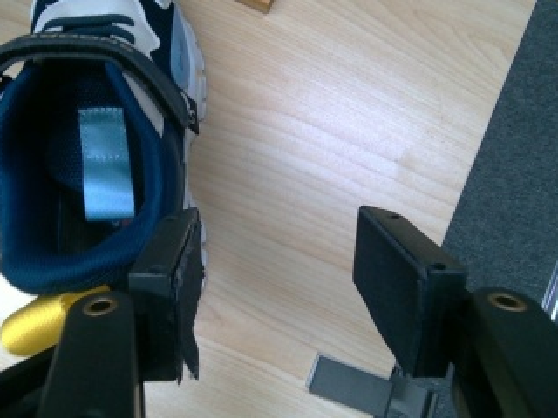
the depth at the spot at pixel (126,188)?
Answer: 6 inches
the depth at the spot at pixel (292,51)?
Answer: 10 inches
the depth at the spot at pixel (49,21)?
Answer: 7 inches
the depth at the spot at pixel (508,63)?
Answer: 10 inches
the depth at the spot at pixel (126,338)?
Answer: 2 inches
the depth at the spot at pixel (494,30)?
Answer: 10 inches
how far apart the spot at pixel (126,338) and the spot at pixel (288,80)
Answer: 8 inches
